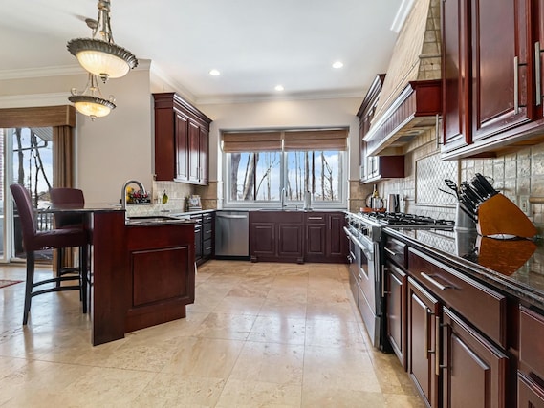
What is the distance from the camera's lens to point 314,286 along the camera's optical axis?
11.9 feet

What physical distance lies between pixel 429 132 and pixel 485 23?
1365mm

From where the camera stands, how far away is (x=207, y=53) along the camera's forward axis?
12.5 ft

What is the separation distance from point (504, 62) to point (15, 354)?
10.9 feet

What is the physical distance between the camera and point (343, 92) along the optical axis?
5100 mm

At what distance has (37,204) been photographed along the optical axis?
4.56 m

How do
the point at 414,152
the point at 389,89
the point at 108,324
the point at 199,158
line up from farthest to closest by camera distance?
the point at 199,158
the point at 414,152
the point at 389,89
the point at 108,324

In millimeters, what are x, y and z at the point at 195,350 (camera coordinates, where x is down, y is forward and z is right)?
(1049, 2099, -549)

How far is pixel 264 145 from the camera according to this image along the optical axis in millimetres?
5499

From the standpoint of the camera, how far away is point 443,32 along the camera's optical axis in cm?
186

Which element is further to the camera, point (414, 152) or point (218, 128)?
point (218, 128)

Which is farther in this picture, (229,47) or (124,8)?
(229,47)

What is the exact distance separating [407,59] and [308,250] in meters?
3.25

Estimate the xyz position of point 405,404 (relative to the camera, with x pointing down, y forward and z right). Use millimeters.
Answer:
(1067, 1565, 711)

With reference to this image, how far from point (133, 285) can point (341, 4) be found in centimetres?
316

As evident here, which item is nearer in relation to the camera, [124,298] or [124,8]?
[124,298]

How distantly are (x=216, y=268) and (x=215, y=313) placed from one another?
5.88 feet

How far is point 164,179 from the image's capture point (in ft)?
13.6

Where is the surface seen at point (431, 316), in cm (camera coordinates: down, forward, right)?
(49, 128, 69)

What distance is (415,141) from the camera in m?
3.11

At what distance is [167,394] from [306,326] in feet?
4.03

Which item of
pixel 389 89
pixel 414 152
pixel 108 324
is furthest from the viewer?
pixel 414 152

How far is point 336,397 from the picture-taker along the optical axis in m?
1.61
